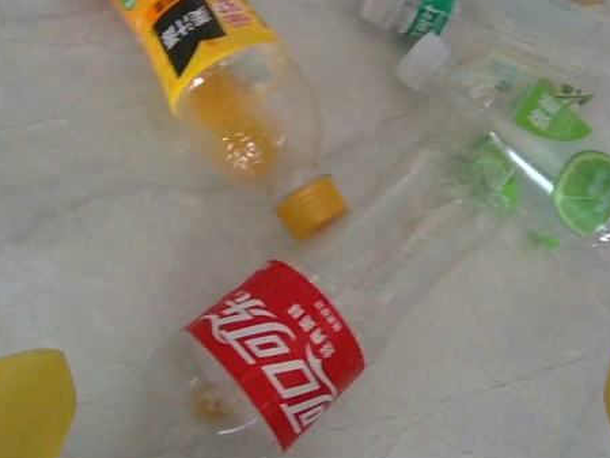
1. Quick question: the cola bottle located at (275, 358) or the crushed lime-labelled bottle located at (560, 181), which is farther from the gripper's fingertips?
The crushed lime-labelled bottle.
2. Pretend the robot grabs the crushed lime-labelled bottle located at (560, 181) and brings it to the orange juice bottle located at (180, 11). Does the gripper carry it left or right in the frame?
Left.
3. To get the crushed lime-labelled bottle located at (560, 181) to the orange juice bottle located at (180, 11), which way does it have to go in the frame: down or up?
Up.
